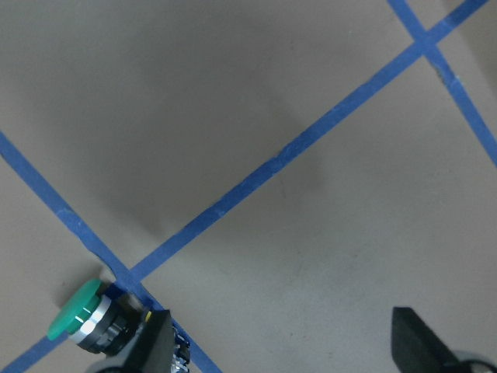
Query: Does the end effector need a leftward or rightward shift to align with the green-capped button at x=76, y=311? Format: JSON
Result: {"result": "left"}
